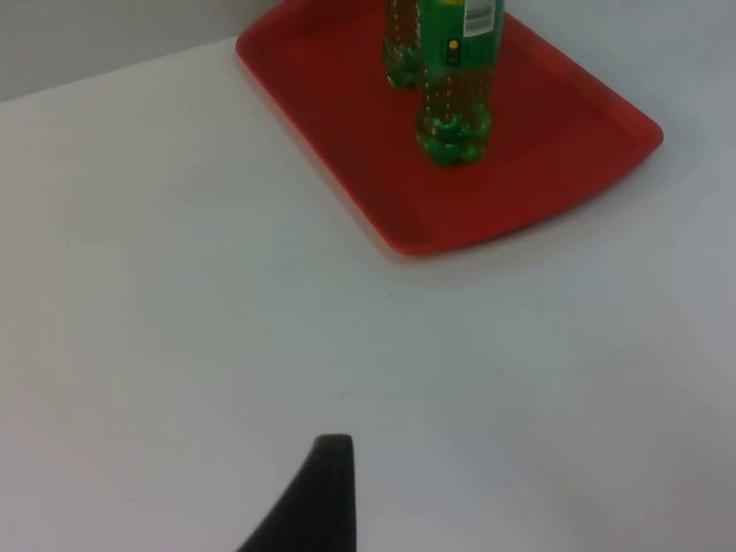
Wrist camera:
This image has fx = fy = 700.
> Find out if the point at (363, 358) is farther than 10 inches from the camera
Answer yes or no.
yes
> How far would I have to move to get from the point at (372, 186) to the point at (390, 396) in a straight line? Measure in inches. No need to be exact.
about 8 inches
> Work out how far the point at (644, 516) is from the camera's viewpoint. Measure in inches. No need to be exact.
about 16 inches
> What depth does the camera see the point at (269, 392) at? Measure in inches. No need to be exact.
about 18 inches
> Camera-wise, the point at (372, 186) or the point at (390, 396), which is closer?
the point at (390, 396)
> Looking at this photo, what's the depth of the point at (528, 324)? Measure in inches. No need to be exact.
about 19 inches
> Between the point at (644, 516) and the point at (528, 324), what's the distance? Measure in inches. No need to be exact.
about 6 inches
